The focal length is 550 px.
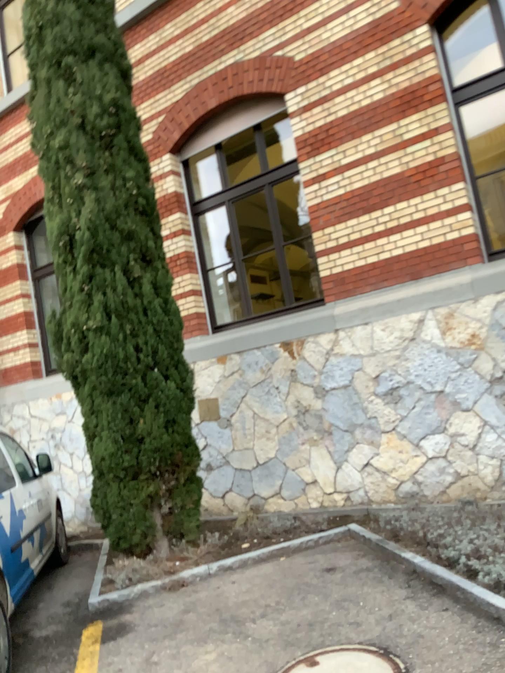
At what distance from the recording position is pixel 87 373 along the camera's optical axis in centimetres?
494

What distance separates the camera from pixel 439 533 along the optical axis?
12.3 feet

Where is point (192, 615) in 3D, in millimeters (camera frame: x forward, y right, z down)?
(3891, -417, 2014)

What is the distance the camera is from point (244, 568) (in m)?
4.65

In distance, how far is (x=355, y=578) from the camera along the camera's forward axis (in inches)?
155

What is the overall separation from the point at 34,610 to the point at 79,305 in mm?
2539

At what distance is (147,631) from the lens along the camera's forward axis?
149 inches

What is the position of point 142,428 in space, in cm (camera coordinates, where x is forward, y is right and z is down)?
(491, -97, 88)

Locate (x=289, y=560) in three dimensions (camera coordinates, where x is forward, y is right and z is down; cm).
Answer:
(464, 32, 194)

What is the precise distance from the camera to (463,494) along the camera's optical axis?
4.45 m

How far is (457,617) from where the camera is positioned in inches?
120

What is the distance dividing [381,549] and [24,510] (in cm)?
294

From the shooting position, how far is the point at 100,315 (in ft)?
16.3

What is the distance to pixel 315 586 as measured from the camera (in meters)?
3.96
